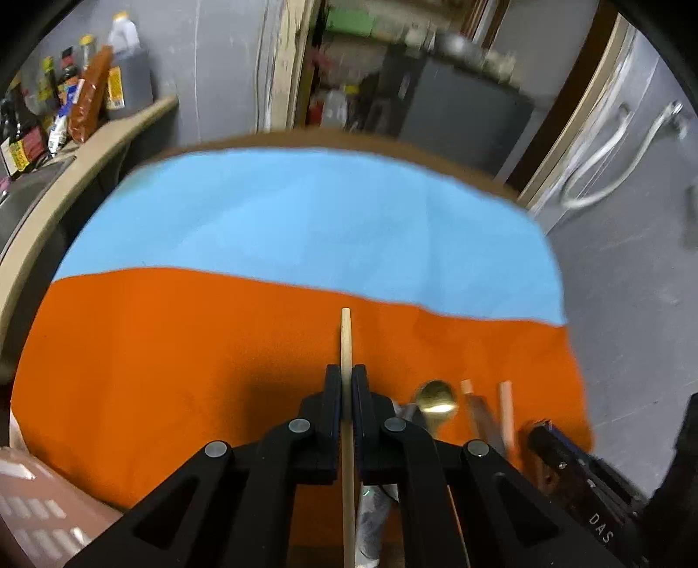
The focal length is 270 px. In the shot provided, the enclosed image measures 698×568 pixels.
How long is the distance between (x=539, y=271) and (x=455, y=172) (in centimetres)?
14.5

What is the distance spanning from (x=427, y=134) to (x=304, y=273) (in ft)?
2.963

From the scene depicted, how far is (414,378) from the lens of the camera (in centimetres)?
15.8

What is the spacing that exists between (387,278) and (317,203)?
0.079 m

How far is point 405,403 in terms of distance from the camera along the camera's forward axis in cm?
14.6

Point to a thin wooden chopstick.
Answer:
[346, 337]

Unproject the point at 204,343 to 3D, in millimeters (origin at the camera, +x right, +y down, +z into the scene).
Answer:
(-79, 22, 135)

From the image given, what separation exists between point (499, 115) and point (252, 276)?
1049mm

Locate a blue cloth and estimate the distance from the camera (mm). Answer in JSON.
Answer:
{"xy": [306, 219], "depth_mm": 187}

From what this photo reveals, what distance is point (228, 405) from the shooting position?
0.125 m

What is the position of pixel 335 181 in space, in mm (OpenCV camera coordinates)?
(-8, -103, 211)

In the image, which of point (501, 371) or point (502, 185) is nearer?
point (501, 371)

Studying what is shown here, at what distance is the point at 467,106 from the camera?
0.664m

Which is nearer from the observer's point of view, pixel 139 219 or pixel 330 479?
pixel 330 479

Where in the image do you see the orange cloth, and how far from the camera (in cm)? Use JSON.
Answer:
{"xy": [175, 350], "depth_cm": 12.9}

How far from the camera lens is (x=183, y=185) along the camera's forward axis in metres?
0.186

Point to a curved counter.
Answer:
(87,149)

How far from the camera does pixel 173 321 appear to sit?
5.30 inches

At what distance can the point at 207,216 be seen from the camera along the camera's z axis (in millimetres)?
171

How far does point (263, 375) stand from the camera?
0.449ft

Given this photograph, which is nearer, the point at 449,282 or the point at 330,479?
the point at 330,479
